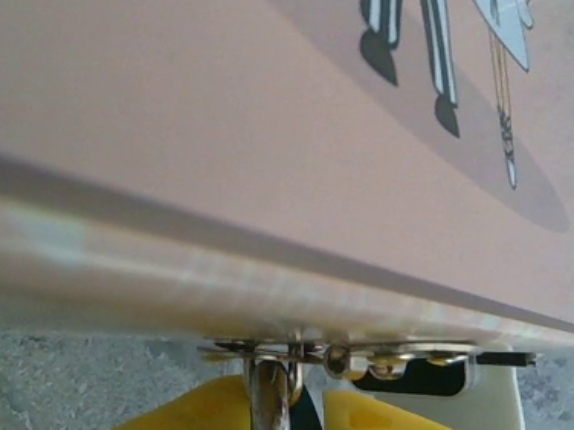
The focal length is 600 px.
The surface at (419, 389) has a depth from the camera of 200 mm.
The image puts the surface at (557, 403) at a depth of 644 mm.
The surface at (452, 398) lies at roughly 203 mm from the camera.
